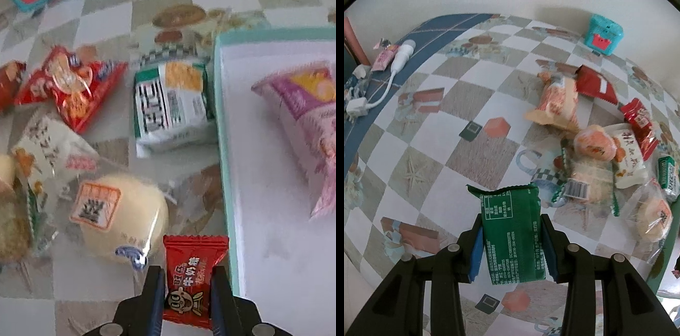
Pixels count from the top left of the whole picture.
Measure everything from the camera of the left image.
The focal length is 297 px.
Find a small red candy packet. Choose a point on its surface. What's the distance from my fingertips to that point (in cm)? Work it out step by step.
Where the fingertips would meet: at (184, 278), depth ≈ 12.9 cm
Small red candy packet: at (191, 277), depth ≈ 11.5 cm
Forward = object depth − fingertip depth = 11.5 − 12.9 = -1.4 cm
Right of the fingertips ≈ 0.2 cm
Down from the fingertips ≈ -0.5 cm
Distance = √(forward² + right² + down²) = √((-1.4)² + 0.2² + (-0.5)²) = 1.5 cm
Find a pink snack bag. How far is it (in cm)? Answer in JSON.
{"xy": [331, 142], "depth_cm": 15.2}
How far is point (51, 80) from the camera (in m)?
0.206
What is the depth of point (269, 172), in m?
0.195
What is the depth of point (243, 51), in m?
0.218
